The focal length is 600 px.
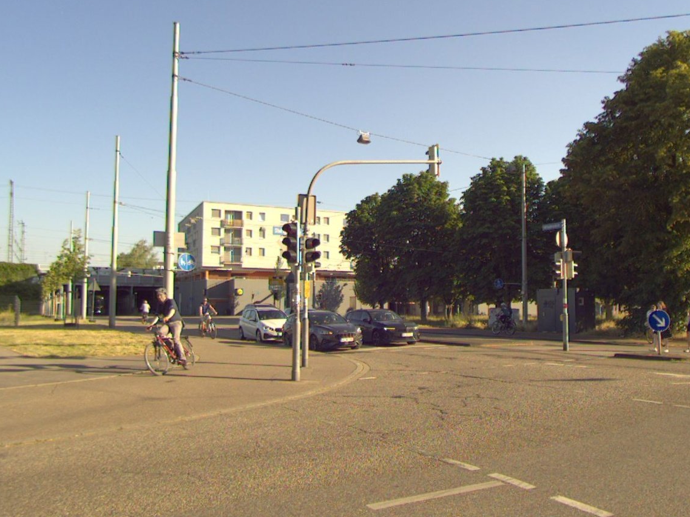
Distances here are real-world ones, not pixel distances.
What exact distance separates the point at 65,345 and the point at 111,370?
719 cm

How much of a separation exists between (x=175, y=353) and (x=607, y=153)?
29037 millimetres

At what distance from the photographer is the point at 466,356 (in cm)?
1659

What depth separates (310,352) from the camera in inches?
716

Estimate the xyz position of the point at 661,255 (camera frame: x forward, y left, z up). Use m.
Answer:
(29.54, -16.00, 0.14)

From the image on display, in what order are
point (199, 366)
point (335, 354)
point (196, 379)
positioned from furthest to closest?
point (335, 354)
point (199, 366)
point (196, 379)

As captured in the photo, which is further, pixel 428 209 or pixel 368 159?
pixel 428 209

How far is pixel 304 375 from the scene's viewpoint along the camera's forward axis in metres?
12.7

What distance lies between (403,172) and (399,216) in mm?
4875

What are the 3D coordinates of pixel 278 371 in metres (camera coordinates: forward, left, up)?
(13.11, 1.45, -2.39)

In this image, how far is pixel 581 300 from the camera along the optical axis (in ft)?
117

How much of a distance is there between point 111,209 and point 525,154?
32895mm

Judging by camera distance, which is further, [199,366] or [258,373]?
[199,366]

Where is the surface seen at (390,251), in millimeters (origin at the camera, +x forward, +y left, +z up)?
(54933, -4211, 560)

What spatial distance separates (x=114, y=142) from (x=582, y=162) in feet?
86.7

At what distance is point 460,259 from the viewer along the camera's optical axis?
5032 centimetres

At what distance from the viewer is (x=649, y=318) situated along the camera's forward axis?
645 inches

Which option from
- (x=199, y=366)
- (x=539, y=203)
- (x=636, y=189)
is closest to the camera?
(x=199, y=366)

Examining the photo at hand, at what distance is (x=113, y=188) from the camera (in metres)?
33.7

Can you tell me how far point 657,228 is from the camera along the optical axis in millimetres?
30069

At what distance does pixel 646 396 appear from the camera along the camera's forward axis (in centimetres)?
911

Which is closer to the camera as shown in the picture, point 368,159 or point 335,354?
point 368,159

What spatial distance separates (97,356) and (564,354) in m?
12.5
